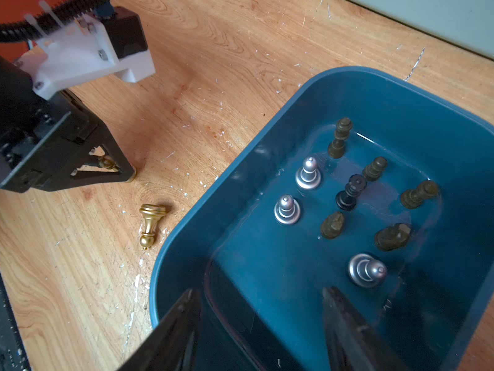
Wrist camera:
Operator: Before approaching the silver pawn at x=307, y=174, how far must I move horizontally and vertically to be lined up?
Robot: 44 mm to the right, 2 mm up
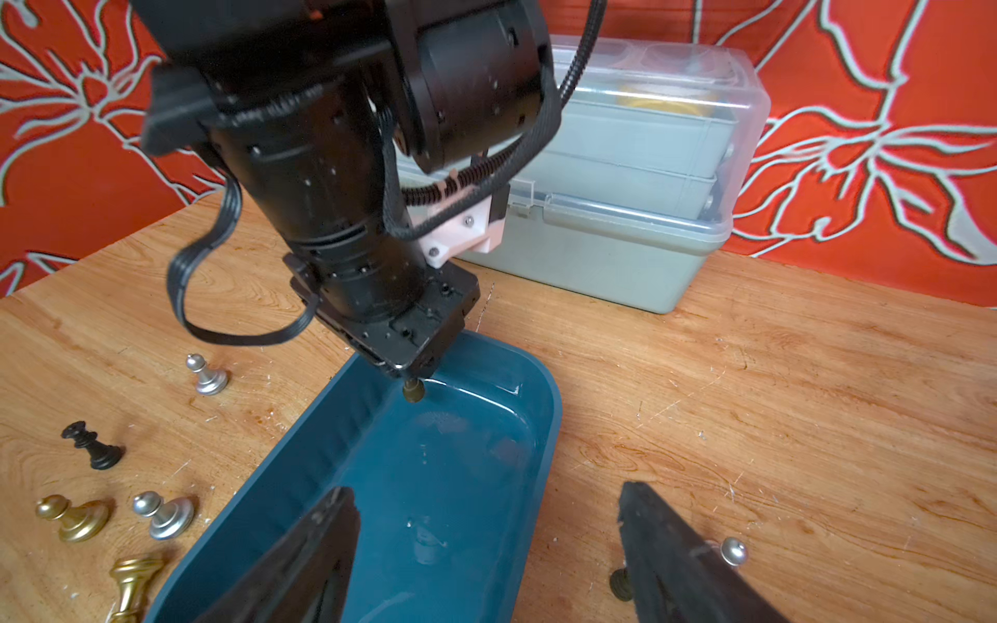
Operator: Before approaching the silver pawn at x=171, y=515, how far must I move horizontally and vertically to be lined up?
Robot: 225 mm to the left, 148 mm down
